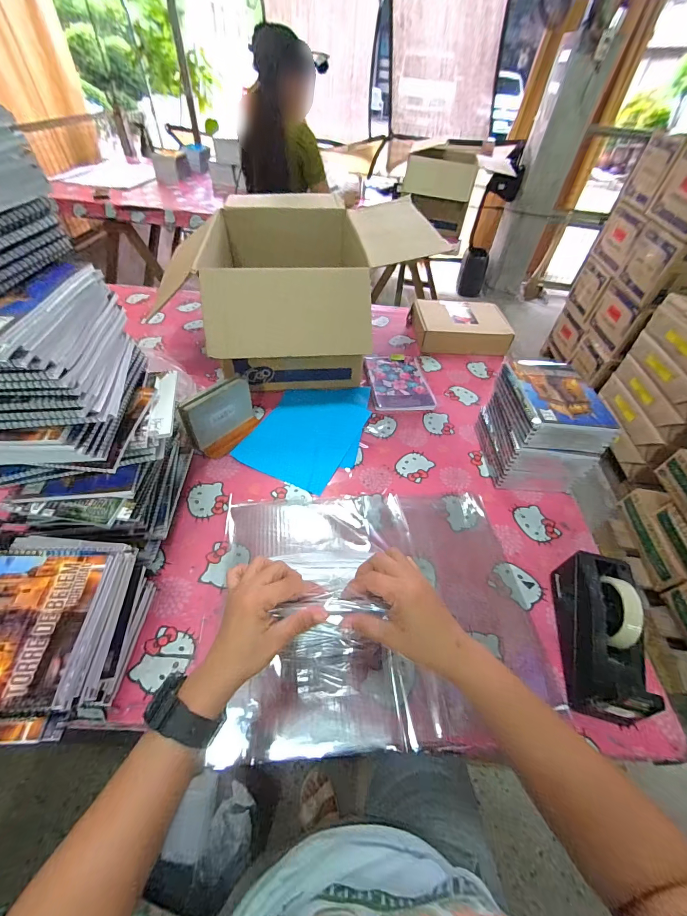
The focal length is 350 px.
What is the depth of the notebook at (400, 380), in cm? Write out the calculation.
Opposite edges: (366, 358), (434, 410)
Actual span ≈ 23.1 cm
Span in pixels = √((434 − 366)² + (410 − 358)²) = 86 px
Depth = focal length × actual span / span in pixels = 350 × 23.1 / 86 = 94.0 cm
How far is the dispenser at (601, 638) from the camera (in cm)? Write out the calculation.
Opposite edges: (584, 552), (622, 725)
Actual span ≈ 25.1 cm
Span in pixels = √((622 − 584)² + (725 − 552)²) = 177 px
Depth = focal length × actual span / span in pixels = 350 × 25.1 / 177 = 49.6 cm
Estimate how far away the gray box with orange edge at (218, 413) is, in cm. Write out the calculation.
Opposite edges: (186, 433), (251, 399)
Actual span ≈ 15.8 cm
Span in pixels = √((251 − 186)² + (433 − 399)²) = 73 px
Depth = focal length × actual span / span in pixels = 350 × 15.8 / 73 = 75.8 cm
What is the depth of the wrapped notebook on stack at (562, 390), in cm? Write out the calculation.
Opposite edges: (510, 362), (616, 427)
Actual span ≈ 24.1 cm
Span in pixels = √((616 − 510)² + (427 − 362)²) = 124 px
Depth = focal length × actual span / span in pixels = 350 × 24.1 / 124 = 68.0 cm
